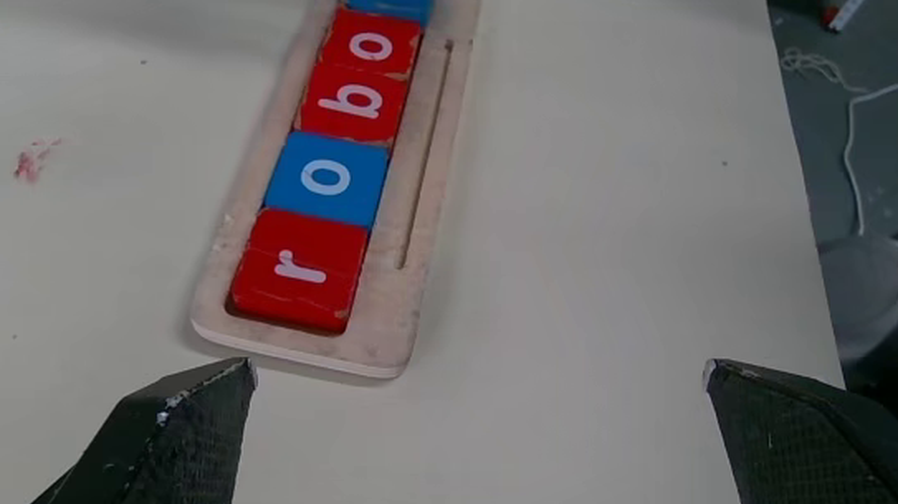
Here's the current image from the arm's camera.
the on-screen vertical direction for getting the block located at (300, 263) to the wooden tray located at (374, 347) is down
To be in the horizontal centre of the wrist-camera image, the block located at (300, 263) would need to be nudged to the right.
